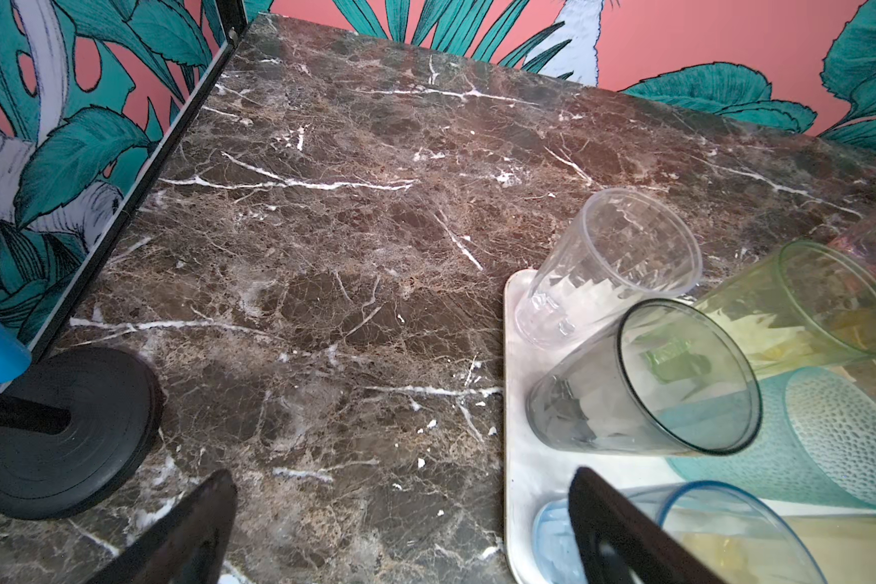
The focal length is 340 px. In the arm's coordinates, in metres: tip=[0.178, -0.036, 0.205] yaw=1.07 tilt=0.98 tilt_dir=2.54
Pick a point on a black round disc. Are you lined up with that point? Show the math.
Black round disc: at (41, 475)
Where the gripper would land if lowered vertically: (361, 490)
Offset right in the picture ≈ -0.221 m
Offset up in the picture ≈ 0.008 m
Picture right, in the arm's axes = (cos(yaw), sin(yaw)) = (cos(1.07), sin(1.07)) = (0.480, 0.877)
Picture up, in the arm's axes = (-sin(yaw), cos(yaw)) = (-0.877, 0.480)
Move = offset right * picture right + offset up * picture up = -0.221 * (0.480, 0.877) + 0.008 * (-0.877, 0.480) = (-0.113, -0.190) m
Goal = tip + move = (0.178, -0.036) + (-0.113, -0.190) = (0.065, -0.226) m
Distance to move = sqrt((-0.113)^2 + (-0.190)^2) = 0.221 m
Lined up (within 0.02 m)? 0.221 >= 0.02, so no
